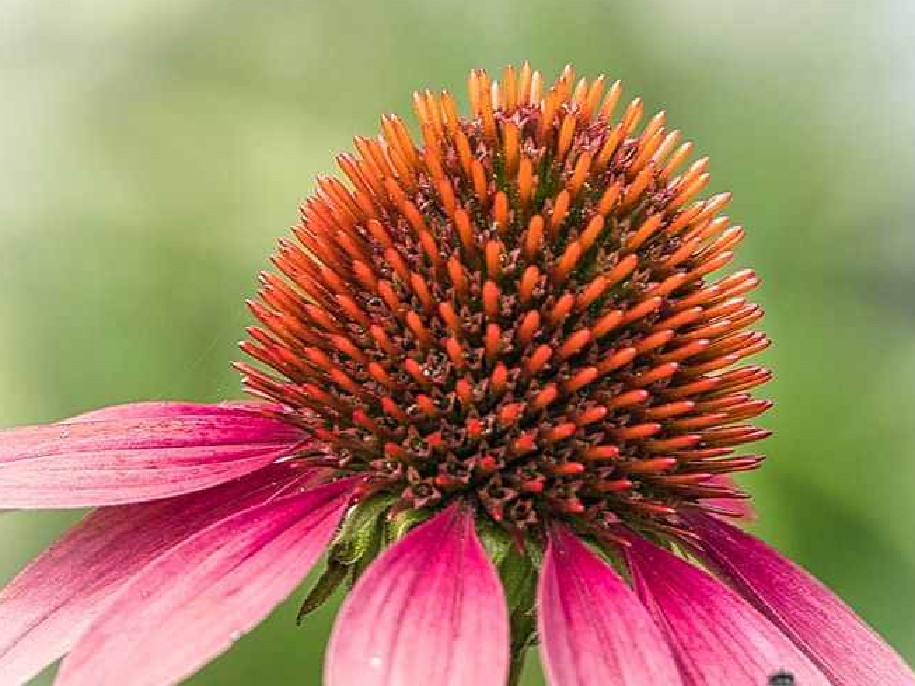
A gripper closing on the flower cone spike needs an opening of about 37 millimetres.
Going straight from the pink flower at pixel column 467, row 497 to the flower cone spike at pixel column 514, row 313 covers 14 millimetres.
